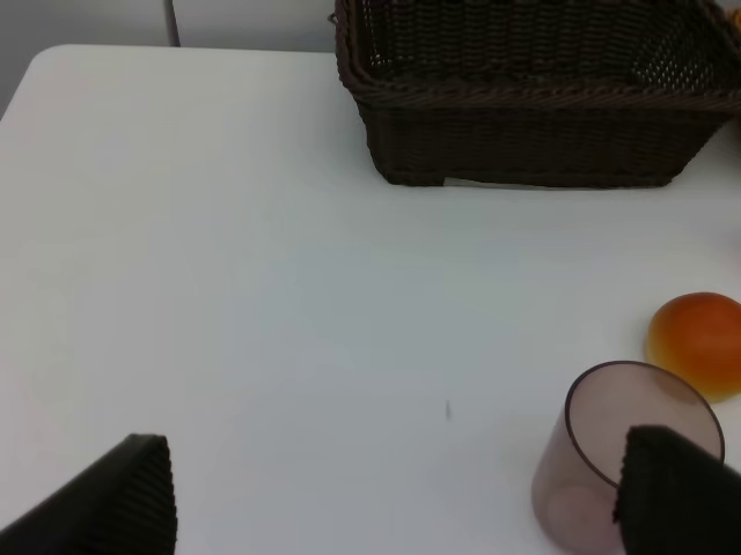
- Would the translucent cup have to move leftward in the picture to reach its centre?
- Yes.
- Hit the translucent cup from its left side, as seen in the image: would it move toward the picture's middle?
- No.
